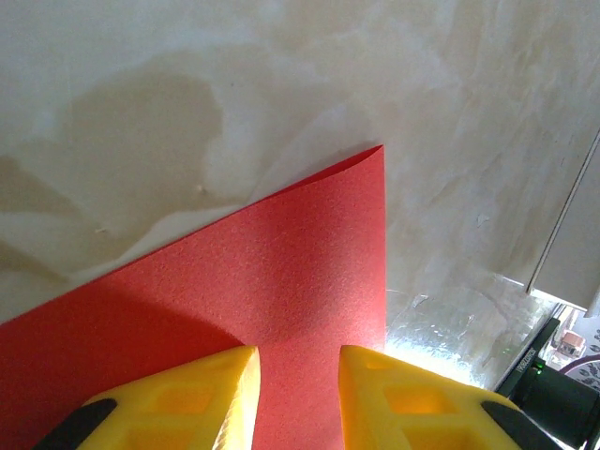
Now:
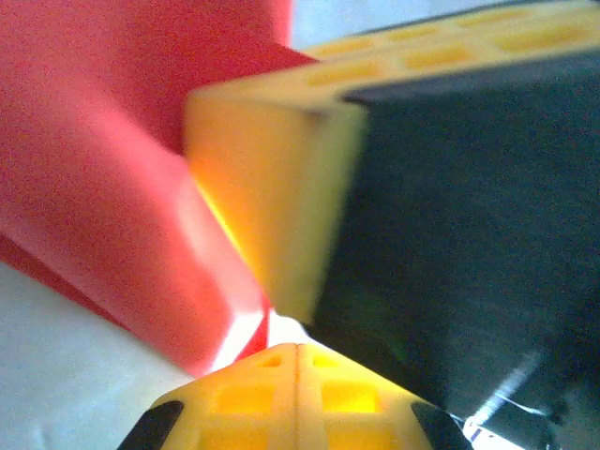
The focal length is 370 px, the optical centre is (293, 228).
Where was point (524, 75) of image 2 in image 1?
out of view
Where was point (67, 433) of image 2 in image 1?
out of view
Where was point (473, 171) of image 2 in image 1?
out of view
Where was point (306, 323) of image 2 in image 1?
moved
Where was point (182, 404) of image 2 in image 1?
on the gripper
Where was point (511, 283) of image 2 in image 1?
out of view
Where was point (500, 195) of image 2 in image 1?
out of view
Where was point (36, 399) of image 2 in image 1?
out of view
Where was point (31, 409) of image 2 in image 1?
out of view
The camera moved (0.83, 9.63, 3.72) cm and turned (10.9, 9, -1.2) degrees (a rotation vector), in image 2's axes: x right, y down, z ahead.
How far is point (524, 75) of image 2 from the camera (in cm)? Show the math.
Same point in image 1: out of view, so can't triangulate
Depth by eye ≈ 3.4 cm
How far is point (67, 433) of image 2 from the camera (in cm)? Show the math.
Same point in image 1: out of view, so can't triangulate
Depth by eye ≈ 6.6 cm
